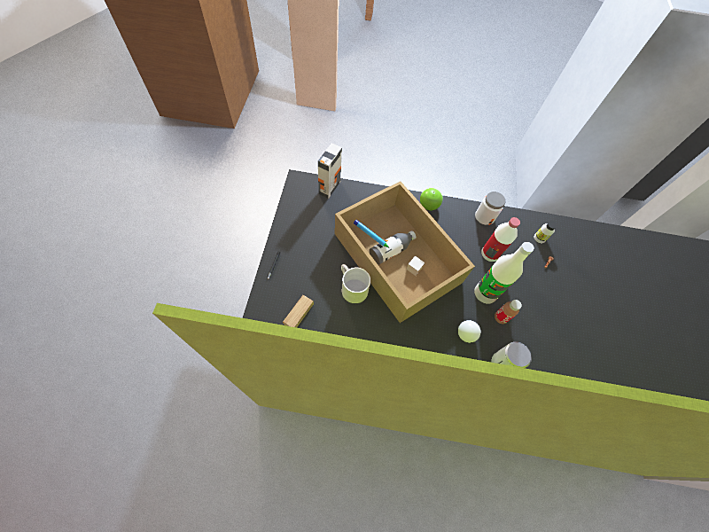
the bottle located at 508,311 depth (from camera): 115 cm
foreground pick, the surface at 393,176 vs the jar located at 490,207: The jar located at 490,207
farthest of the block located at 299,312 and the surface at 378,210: The surface at 378,210
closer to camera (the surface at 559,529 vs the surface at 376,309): The surface at 376,309
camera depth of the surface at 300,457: 162 cm
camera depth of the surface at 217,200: 218 cm
